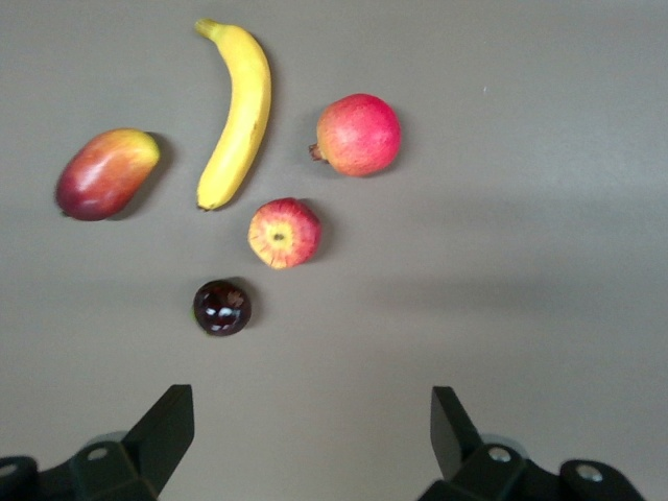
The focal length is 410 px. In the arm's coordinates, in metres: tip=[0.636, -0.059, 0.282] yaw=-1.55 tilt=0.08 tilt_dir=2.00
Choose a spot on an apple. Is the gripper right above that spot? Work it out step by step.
Apple: pixel (284, 233)
Going straight down, the gripper lands at: (347, 280)
Error right in the image ≈ -0.055 m
Error up in the image ≈ 0.057 m
Image right, in the arm's axes = (cos(yaw), sin(yaw)) = (cos(-1.55), sin(-1.55)) = (0.021, -1.000)
Image up, in the arm's axes = (-sin(yaw), cos(yaw)) = (1.000, 0.021)
Move = error right * image right + error up * image up = -0.055 * (0.021, -1.000) + 0.057 * (1.000, 0.021) = (0.056, 0.056) m
Target = tip + move = (0.636, -0.059) + (0.056, 0.056) = (0.692, -0.003) m
Length of the move = sqrt(0.056^2 + 0.056^2) = 0.079 m
Lined up (within 0.02 m)? 0.079 >= 0.02, so no
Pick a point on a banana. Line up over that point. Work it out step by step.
Banana: pixel (235, 111)
Going straight down, the gripper lands at: (347, 280)
Error right in the image ≈ -0.103 m
Error up in the image ≈ 0.175 m
Image right, in the arm's axes = (cos(yaw), sin(yaw)) = (cos(-1.55), sin(-1.55)) = (0.021, -1.000)
Image up, in the arm's axes = (-sin(yaw), cos(yaw)) = (1.000, 0.021)
Move = error right * image right + error up * image up = -0.103 * (0.021, -1.000) + 0.175 * (1.000, 0.021) = (0.173, 0.107) m
Target = tip + move = (0.636, -0.059) + (0.173, 0.107) = (0.809, 0.048) m
Length of the move = sqrt(0.173^2 + 0.107^2) = 0.203 m
Lined up before moving (within 0.02 m)? 0.203 >= 0.02, so no
